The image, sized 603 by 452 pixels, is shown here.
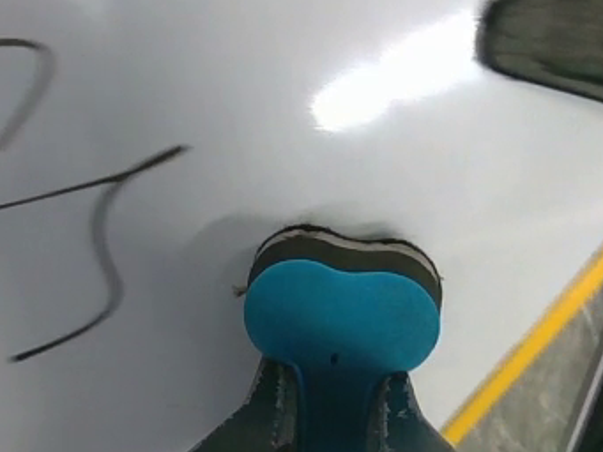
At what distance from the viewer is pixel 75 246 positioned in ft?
0.421

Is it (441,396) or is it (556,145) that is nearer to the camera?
(556,145)

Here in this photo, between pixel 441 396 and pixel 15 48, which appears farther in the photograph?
pixel 441 396

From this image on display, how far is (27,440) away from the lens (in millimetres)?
136

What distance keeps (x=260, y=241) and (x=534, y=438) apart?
368mm

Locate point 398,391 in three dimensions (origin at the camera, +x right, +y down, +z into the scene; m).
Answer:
(0.017, 0.029, 0.118)

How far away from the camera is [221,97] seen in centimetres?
12.5

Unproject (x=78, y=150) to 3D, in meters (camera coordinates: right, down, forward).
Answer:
(-0.037, -0.012, 0.123)

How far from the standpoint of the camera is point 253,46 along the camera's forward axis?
0.123 m

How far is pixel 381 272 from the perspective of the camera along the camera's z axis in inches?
4.82

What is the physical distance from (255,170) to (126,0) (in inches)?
1.38

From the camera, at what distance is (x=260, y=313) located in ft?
0.414

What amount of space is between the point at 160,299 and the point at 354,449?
4.7 cm

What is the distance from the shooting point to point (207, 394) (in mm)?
146

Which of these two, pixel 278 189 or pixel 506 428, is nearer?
pixel 278 189

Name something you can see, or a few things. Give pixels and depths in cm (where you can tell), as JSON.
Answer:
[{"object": "blue bow-tie eraser", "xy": [340, 309]}, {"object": "glossy whiteboard", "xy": [255, 37], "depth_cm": 12.2}]

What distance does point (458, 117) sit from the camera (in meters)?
0.132

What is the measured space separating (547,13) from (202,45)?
6.0cm
